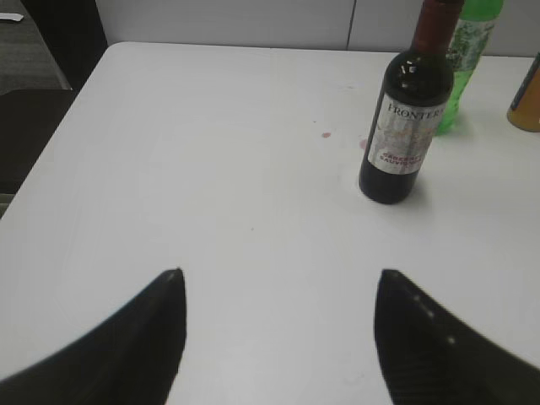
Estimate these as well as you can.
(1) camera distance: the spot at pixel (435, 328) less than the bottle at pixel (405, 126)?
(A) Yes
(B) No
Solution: (A) Yes
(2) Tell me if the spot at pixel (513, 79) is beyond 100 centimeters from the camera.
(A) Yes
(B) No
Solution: (B) No
